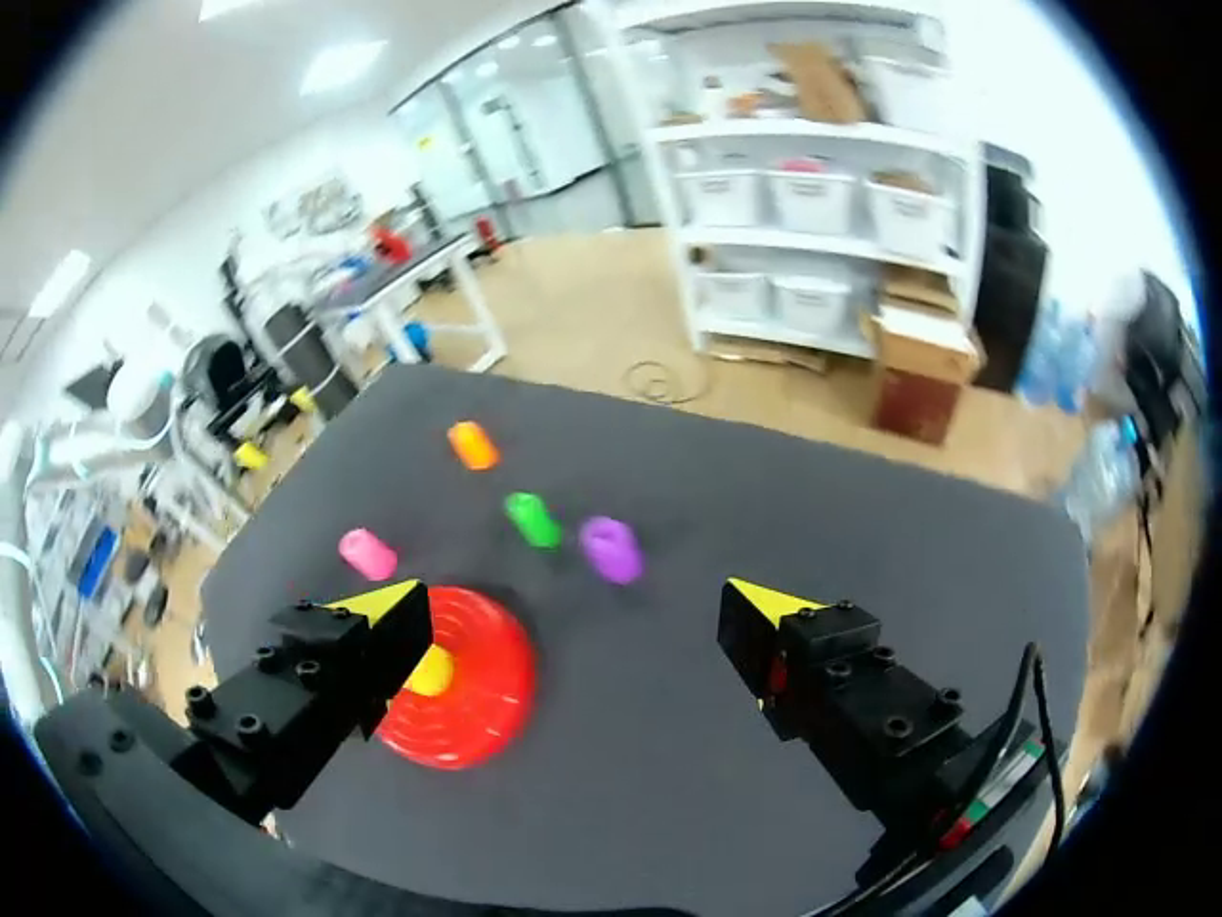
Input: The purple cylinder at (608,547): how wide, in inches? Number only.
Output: 1.7
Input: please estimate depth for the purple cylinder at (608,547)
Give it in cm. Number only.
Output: 31.3
